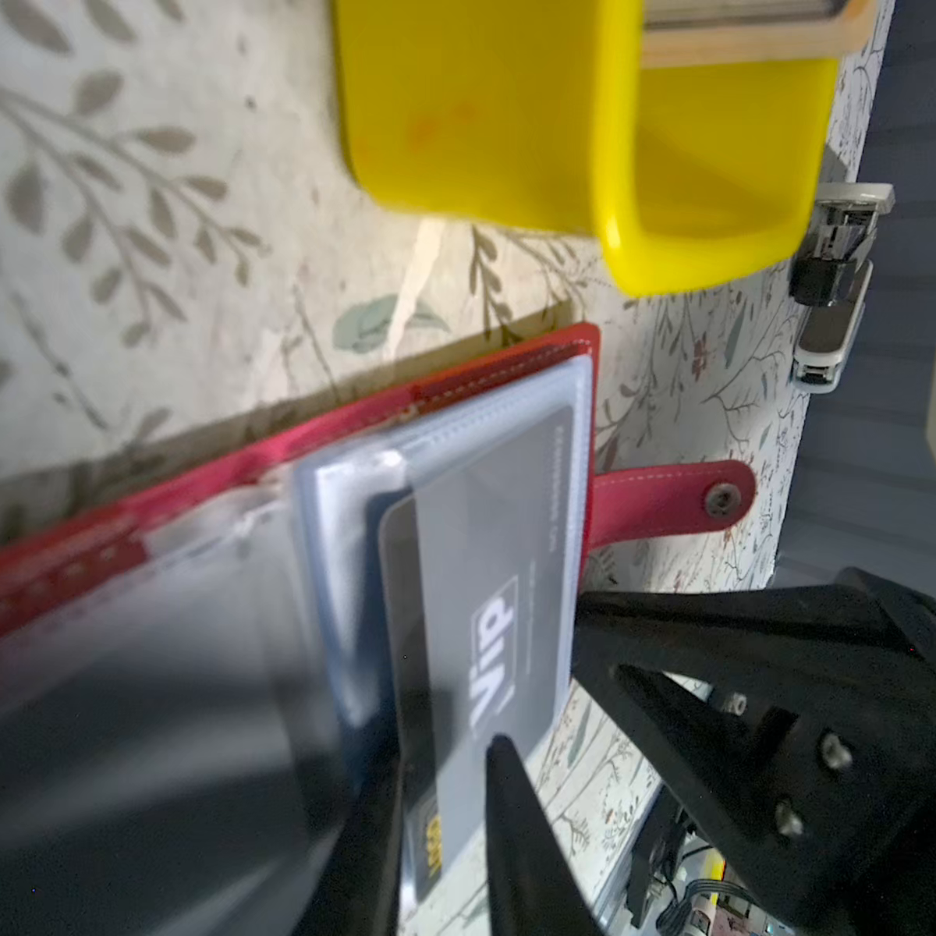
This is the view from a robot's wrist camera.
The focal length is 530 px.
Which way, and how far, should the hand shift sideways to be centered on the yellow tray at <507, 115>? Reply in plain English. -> From here, 0.6 cm to the right.
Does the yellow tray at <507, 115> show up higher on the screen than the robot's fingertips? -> Yes.
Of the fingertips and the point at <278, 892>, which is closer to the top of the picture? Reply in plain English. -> The fingertips are nearer the top of the picture than the point at <278, 892>.
